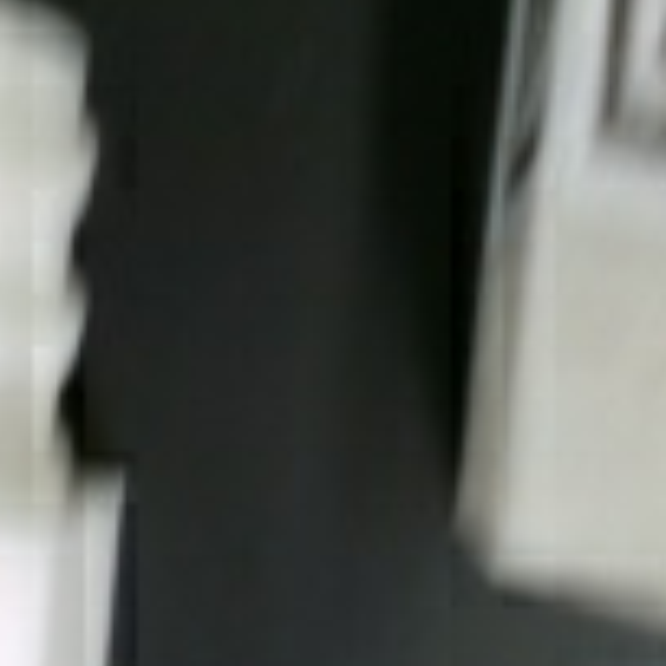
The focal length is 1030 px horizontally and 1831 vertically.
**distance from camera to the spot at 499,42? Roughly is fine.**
The spot at 499,42 sits about 13 centimeters away.

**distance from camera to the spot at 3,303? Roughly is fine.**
The spot at 3,303 sits about 10 centimeters away.

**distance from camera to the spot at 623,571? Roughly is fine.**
The spot at 623,571 sits about 9 centimeters away.

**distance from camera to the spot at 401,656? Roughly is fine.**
The spot at 401,656 sits about 13 centimeters away.

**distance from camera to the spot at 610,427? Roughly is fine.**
The spot at 610,427 sits about 10 centimeters away.

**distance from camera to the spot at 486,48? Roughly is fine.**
The spot at 486,48 sits about 13 centimeters away.

